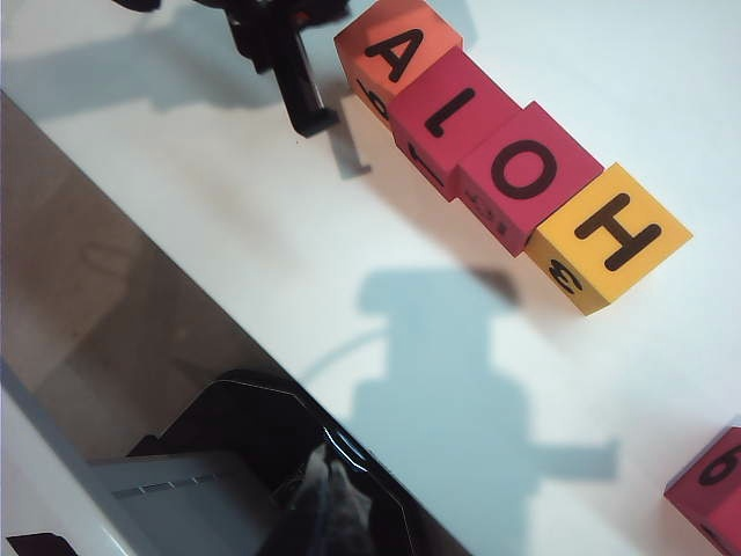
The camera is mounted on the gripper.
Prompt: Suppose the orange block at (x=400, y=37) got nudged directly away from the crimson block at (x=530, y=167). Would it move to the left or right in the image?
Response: left

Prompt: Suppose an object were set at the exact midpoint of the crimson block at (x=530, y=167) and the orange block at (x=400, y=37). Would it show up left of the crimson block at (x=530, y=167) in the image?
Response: yes

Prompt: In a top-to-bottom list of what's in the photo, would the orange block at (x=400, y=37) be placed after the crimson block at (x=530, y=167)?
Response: no

